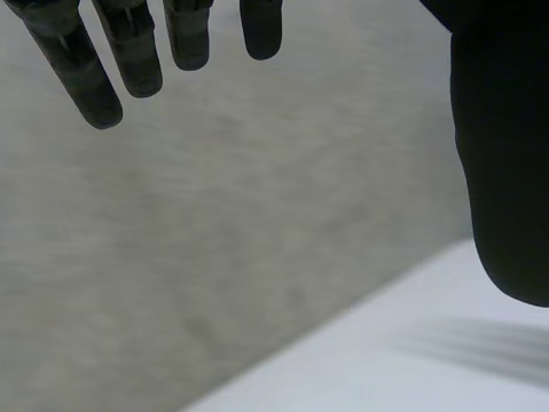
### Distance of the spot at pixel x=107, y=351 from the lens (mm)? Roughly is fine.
633

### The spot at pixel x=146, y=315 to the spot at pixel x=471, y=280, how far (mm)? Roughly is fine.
527

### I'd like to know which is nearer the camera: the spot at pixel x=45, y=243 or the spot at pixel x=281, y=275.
spot at pixel x=45, y=243

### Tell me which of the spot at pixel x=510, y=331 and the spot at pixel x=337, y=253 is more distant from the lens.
spot at pixel x=337, y=253

